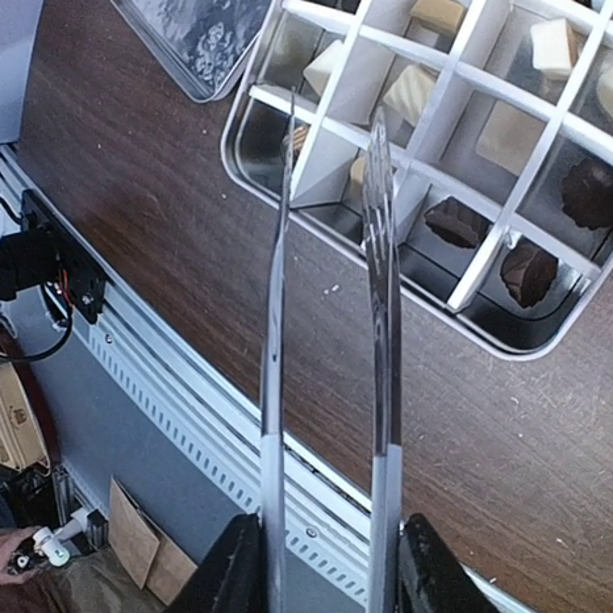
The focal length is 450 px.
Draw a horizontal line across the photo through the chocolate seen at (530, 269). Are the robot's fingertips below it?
Yes
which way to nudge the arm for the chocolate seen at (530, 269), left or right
Right
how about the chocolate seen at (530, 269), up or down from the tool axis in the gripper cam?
Up
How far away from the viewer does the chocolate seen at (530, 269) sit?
About 179 millimeters
